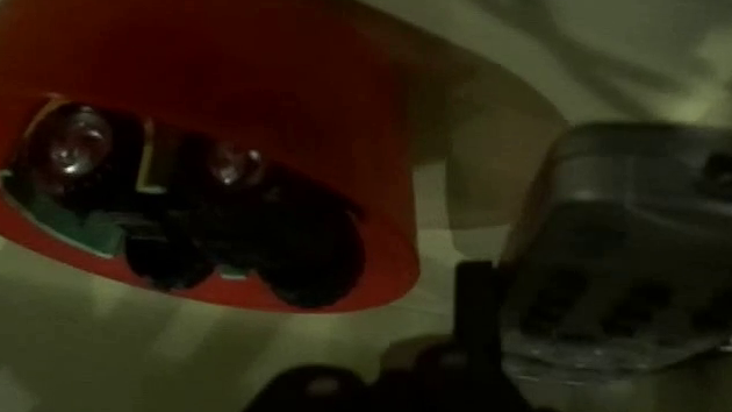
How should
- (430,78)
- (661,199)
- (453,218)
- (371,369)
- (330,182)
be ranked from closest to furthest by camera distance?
1. (661,199)
2. (330,182)
3. (430,78)
4. (453,218)
5. (371,369)

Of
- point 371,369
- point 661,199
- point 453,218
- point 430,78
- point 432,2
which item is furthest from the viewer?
point 371,369

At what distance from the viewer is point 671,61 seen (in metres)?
0.192

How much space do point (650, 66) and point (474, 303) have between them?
0.285 feet

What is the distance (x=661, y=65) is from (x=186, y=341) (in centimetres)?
26.1

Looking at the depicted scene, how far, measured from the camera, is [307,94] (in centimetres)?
17.8

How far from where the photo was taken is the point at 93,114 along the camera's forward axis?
197 mm

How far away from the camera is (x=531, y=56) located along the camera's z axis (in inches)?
7.96

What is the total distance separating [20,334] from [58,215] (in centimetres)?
17.7

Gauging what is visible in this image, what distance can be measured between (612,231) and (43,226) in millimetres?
160

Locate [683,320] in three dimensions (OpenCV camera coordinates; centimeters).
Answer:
(5.8, 2.1, 14.9)

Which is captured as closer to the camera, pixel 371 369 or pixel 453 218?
pixel 453 218

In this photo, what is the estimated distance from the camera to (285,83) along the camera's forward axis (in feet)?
0.578

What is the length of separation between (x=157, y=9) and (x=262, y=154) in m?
0.035

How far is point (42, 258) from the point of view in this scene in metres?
0.398

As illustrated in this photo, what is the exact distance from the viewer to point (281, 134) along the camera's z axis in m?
0.169

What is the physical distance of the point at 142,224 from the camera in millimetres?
220

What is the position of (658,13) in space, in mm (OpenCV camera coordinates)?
(63, -42, 179)

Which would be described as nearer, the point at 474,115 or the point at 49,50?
the point at 49,50

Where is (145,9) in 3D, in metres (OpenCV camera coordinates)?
(-0.043, -0.039, 0.177)

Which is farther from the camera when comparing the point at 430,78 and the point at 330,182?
the point at 430,78

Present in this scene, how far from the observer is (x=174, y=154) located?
0.624ft

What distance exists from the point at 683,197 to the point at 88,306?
32.5 centimetres
